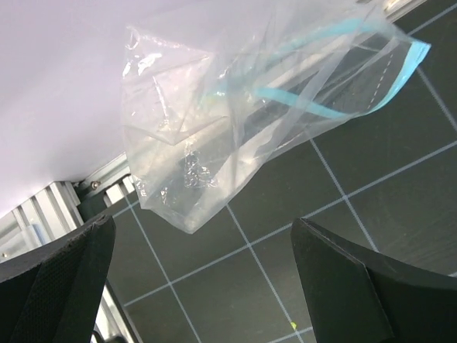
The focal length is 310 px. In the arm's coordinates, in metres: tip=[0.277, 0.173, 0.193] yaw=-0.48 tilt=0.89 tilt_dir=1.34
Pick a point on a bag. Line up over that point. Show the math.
Bag: at (297, 63)
Going straight down, the gripper lands at: (255, 201)
Gap right in the picture ≈ 0.043 m
Gap up in the picture ≈ 0.130 m
Picture right, in the arm's axes = (cos(yaw), sin(yaw)) = (cos(-0.48), sin(-0.48)) = (0.887, -0.462)
Picture up, in the arm's axes = (-sin(yaw), cos(yaw)) = (0.462, 0.887)
Move = gap right * picture right + gap up * picture up = 0.043 * (0.887, -0.462) + 0.130 * (0.462, 0.887) = (0.098, 0.095) m
Goal = tip + move = (0.277, 0.173) + (0.098, 0.095) = (0.375, 0.268) m
Length of the move = sqrt(0.098^2 + 0.095^2) = 0.136 m
Lined up before the move (within 0.02 m)? 0.136 >= 0.02, so no
